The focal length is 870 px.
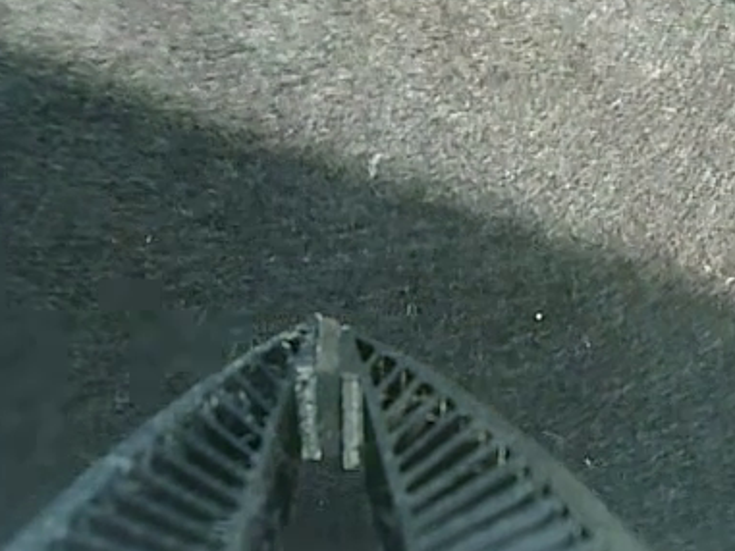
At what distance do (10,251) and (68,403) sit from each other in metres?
0.030

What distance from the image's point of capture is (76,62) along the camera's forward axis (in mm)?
154

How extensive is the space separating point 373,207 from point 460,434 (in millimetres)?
67

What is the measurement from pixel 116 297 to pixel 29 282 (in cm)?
1.5

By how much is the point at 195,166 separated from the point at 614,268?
0.278 ft

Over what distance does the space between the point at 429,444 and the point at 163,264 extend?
0.075m

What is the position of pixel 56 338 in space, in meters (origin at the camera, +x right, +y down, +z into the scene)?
(-0.057, 0.011, 0.162)

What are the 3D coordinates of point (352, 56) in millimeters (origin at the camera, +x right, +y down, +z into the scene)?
(-3, -41, 161)

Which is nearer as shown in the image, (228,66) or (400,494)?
(400,494)

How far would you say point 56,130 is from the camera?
0.155 m

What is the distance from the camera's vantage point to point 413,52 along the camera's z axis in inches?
6.39

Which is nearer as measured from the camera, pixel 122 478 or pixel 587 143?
pixel 122 478

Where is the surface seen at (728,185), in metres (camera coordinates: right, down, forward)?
(0.073, -0.018, 0.177)

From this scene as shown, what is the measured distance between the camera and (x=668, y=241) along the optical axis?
0.177 m

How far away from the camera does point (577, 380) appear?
0.179 metres

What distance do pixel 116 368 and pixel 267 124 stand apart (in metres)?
0.053

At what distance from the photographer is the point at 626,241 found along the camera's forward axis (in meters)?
0.175

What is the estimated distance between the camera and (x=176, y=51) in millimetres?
156

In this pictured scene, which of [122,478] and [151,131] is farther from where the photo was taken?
[151,131]

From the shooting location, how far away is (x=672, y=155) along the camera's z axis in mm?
173

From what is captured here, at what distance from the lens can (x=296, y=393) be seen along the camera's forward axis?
12.0 centimetres
